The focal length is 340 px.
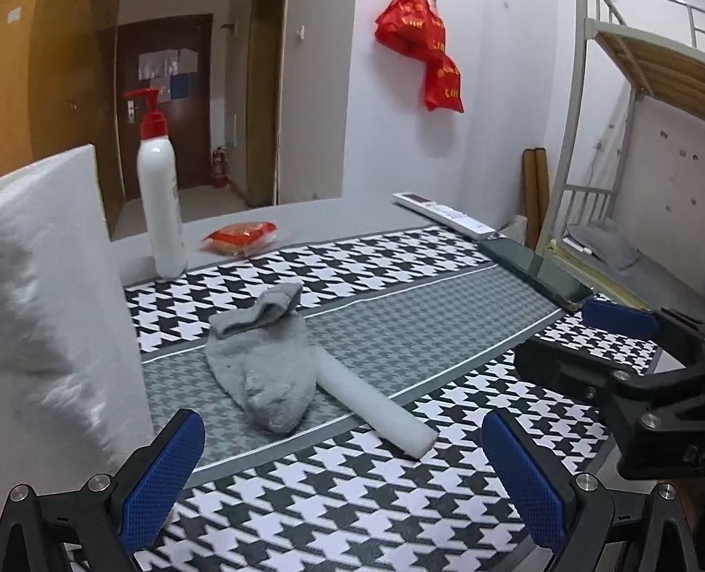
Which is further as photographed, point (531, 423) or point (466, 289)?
point (466, 289)

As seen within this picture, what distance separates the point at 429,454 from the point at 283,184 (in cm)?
204.0

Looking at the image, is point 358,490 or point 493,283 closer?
point 358,490

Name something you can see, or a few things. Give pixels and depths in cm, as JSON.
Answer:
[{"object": "houndstooth tablecloth", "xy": [340, 544], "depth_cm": 12.6}, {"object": "white foam stick", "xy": [375, 403], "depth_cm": 19.6}]

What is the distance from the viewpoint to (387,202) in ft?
1.94

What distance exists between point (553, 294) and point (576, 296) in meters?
0.03

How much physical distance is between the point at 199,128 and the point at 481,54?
9.670 feet

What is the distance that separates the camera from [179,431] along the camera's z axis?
0.280 ft

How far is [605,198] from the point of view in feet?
5.09

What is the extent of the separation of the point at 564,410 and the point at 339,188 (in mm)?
1357

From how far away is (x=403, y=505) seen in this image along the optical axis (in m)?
0.15

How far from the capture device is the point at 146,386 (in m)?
0.20

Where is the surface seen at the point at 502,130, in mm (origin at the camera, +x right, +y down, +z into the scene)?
(900, -951, 1722)

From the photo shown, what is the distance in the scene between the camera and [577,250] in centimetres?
124.5

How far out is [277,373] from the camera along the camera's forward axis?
0.19 m

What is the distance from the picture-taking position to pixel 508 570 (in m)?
0.11

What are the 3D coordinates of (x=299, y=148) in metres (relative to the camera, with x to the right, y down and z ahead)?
(-0.283, -0.752, 1.708)

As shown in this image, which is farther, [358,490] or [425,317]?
[425,317]
